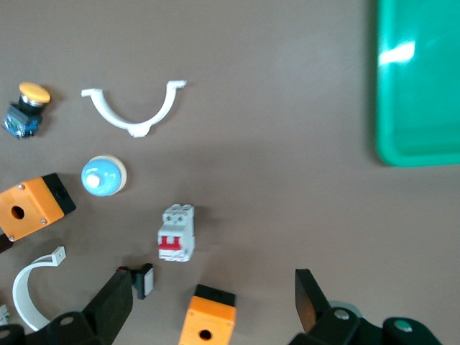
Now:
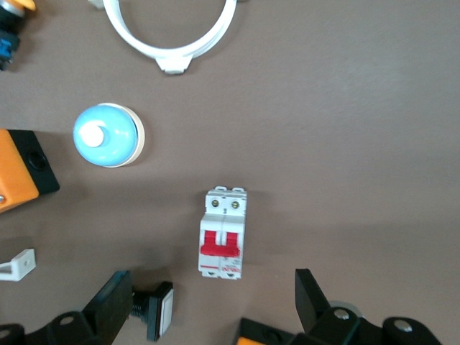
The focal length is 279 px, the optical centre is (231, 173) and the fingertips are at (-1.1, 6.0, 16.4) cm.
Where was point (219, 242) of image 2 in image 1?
[169, 242]
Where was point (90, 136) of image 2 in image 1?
[91, 181]
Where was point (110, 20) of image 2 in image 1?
[95, 107]
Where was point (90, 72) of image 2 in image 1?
[88, 135]
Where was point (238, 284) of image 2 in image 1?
[193, 264]
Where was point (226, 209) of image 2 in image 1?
[176, 221]
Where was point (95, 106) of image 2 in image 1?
[93, 158]
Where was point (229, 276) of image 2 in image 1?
[181, 260]
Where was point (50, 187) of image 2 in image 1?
[70, 208]
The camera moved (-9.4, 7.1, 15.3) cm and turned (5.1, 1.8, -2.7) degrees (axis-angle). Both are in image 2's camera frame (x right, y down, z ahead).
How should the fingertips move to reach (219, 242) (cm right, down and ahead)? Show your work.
Same point in image 1: (169, 242)
Lens distortion: small
Without the rotation = (169, 242) rotated by (-5.1, -1.8, 2.7) degrees = (154, 266)
Disparity in x = 154 - 219 = -65 px
Pixels from centre = 154 - 231 = -77 px
Depth = (focal length × move right - pixels from centre × move ahead) / disparity = (279 × (-9.4) - (-77) × 15.3) / (-65) = (-2622.6 - (-1178.1)) / (-65) = -1444.5 / (-65) = 22.2 cm
Right of the camera = (x - centre x) × depth / focal length = (219 - 231) × 22.2 / 279 = -1.0 cm
Down from the camera = (y - centre y) × depth / focal length = (242 - 173) × 22.2 / 279 = 5.5 cm
Offset = (right, down, depth) - fingertips = (-1.0, 5.5, 22.2) - (-1.1, 6.0, 16.4) = (0.1, -0.5, 5.8) cm
Between the fingers? no
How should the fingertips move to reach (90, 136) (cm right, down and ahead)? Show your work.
Same point in image 1: (91, 181)
Lens distortion: small
Without the rotation = (91, 181) rotated by (-5.1, -1.8, 2.7) degrees = (78, 199)
Disparity in y = 199 - 136 = 63 px
Pixels from centre = 199 - 173 = 26 px
Depth = (focal length × move down - pixels from centre × move ahead) / disparity = (279 × 7.1 - 26 × 15.3) / 63 = (1980.9 - 397.8) / 63 = 1583.1 / 63 = 25.1 cm
Right of the camera = (x - centre x) × depth / focal length = (90 - 231) × 25.1 / 279 = -12.7 cm
Down from the camera = (y - centre y) × depth / focal length = (136 - 173) × 25.1 / 279 = -3.3 cm
Offset = (right, down, depth) - fingertips = (-12.7, -3.3, 25.1) - (-1.1, 6.0, 16.4) = (-11.6, -9.3, 8.7) cm
Between the fingers? no
